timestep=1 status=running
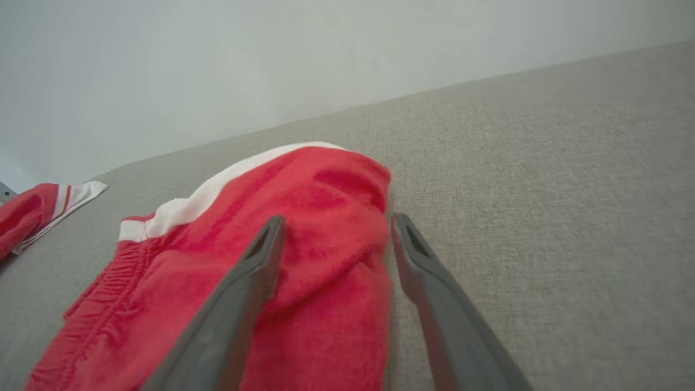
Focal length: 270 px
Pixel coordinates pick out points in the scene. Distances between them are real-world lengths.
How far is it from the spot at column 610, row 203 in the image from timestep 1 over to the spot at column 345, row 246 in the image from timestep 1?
Roughly 12.8 centimetres in a straight line.
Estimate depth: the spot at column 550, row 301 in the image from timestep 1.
I'd estimate 10.4 centimetres.
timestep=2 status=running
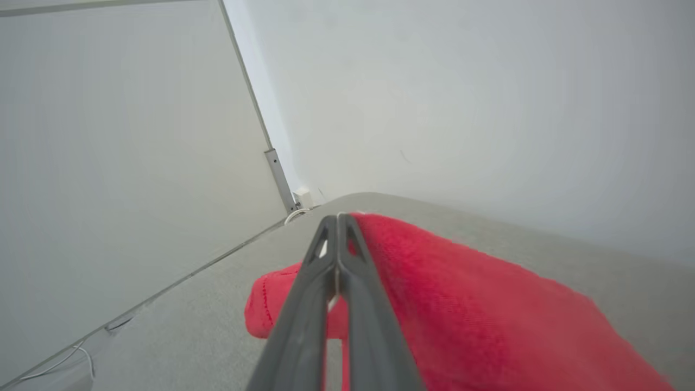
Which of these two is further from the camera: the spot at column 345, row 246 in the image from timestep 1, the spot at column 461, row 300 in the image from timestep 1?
The spot at column 345, row 246 in the image from timestep 1, I'd say.
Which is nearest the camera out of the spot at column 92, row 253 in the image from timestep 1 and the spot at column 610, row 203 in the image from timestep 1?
The spot at column 610, row 203 in the image from timestep 1, by the look of it.
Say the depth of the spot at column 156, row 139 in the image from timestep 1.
The depth is 60.4 centimetres.
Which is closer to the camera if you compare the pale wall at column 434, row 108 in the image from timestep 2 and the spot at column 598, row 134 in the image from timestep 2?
The spot at column 598, row 134 in the image from timestep 2, I think.
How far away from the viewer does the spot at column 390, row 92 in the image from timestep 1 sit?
Close to 43.2 centimetres.
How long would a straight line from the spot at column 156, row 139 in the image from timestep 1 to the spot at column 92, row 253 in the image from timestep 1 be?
I'd say 45.8 centimetres.
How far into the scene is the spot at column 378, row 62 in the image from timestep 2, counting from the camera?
It's about 51.1 centimetres away.
